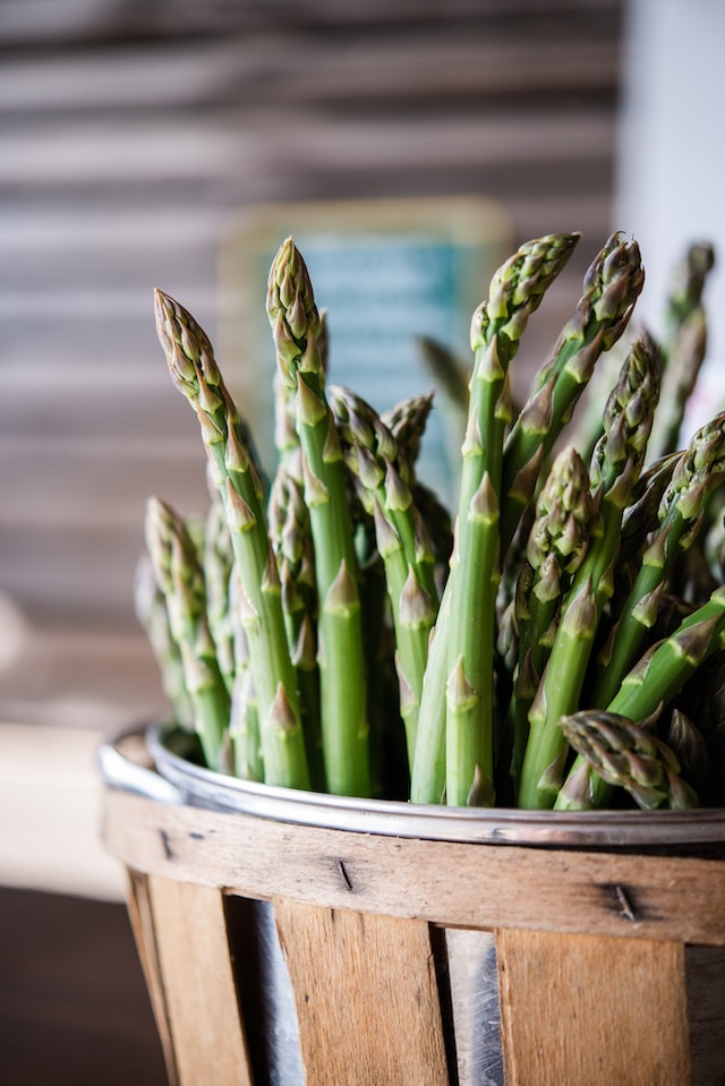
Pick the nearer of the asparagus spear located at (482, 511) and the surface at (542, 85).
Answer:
the asparagus spear located at (482, 511)
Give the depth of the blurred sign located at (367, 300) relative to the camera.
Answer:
approximately 100.4 cm
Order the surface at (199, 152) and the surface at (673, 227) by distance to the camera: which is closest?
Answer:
the surface at (673, 227)
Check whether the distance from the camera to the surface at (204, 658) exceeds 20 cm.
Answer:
yes
